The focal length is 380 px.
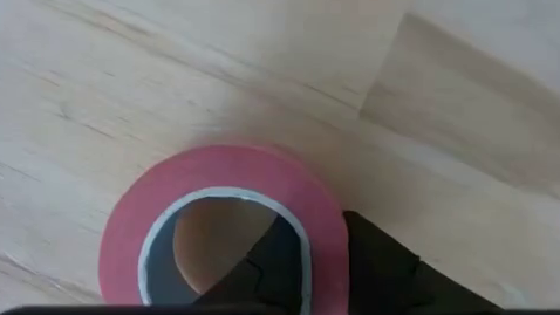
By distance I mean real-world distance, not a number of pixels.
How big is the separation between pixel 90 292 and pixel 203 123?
6.3 cm

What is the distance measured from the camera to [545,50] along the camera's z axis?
9.9 centimetres

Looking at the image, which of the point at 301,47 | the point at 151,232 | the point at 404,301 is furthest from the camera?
the point at 301,47

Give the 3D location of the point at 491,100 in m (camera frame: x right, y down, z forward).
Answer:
(0.057, -0.015, 0.101)

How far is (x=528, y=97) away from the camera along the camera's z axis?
10.0 centimetres

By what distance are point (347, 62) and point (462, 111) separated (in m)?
0.034

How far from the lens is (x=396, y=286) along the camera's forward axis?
2.53 inches

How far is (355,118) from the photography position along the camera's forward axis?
10.5cm

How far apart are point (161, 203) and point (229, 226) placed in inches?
1.05

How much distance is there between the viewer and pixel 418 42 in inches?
4.01

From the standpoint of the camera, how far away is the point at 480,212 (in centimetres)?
10.3

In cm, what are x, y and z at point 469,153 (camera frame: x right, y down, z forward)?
(5.2, -0.1, 10.3)

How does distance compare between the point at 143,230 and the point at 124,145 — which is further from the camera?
the point at 124,145

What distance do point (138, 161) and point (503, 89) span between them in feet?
0.340

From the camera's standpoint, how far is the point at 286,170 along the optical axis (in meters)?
0.083

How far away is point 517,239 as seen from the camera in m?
0.103

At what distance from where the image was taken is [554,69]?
99 millimetres

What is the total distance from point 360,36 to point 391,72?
0.013 meters

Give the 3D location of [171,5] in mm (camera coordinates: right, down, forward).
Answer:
(-30, -42, 107)

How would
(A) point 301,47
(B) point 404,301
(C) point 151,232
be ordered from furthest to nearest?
1. (A) point 301,47
2. (C) point 151,232
3. (B) point 404,301

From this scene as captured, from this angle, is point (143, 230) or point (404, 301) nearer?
point (404, 301)

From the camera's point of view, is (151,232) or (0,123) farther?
(0,123)

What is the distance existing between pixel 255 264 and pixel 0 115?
3.76 inches
